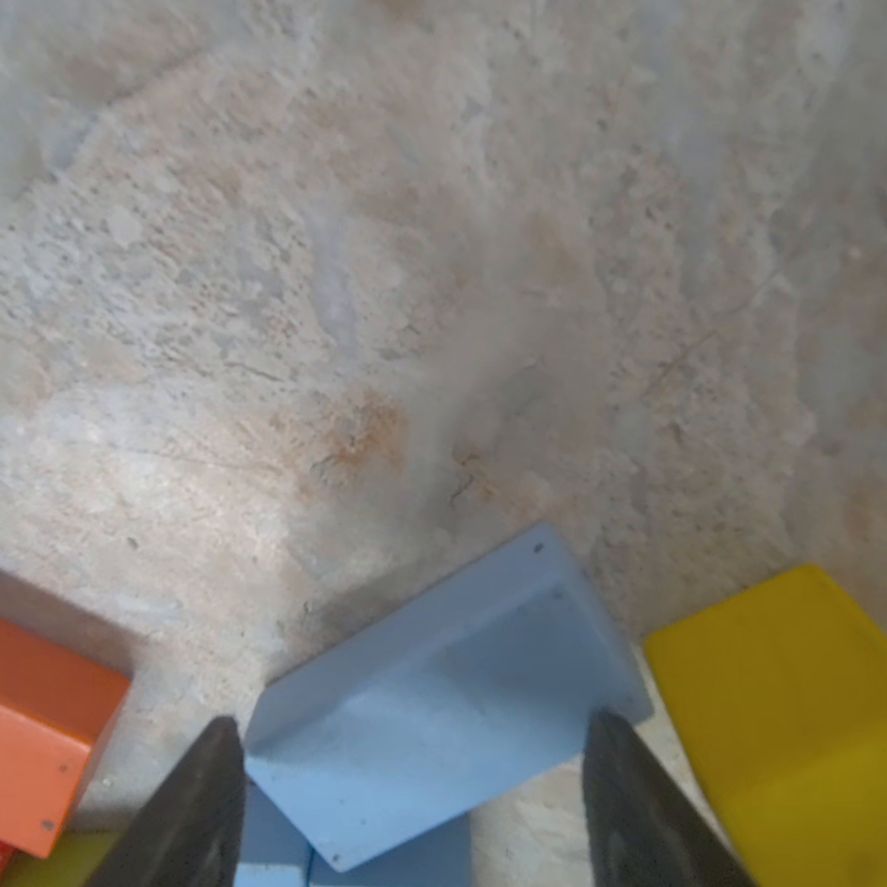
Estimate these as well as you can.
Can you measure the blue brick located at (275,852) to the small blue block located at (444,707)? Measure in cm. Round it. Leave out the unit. 5
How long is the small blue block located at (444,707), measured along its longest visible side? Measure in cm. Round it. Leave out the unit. 6
